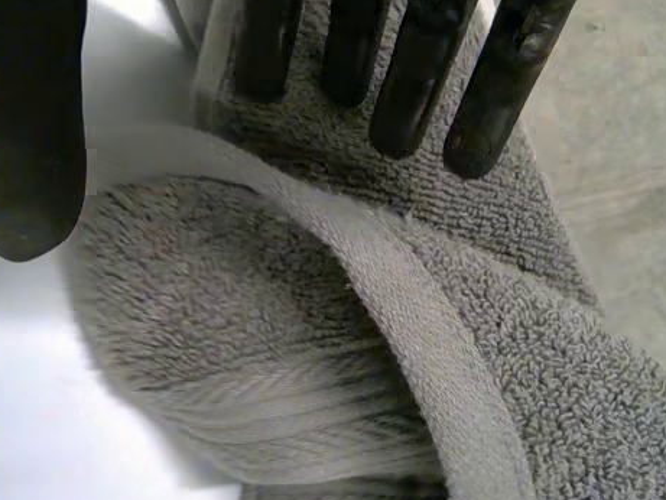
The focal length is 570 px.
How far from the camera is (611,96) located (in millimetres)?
677

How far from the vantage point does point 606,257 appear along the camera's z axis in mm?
653

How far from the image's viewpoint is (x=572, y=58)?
0.71 m

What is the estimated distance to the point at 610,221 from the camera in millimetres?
656

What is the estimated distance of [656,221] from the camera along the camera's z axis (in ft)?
2.07

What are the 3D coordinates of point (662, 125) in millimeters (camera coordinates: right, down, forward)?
(356, -137, 643)

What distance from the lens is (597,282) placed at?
65.3cm

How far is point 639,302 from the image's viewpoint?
2.060 ft

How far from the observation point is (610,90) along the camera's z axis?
67.8 centimetres

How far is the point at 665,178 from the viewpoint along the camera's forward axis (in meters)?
0.63
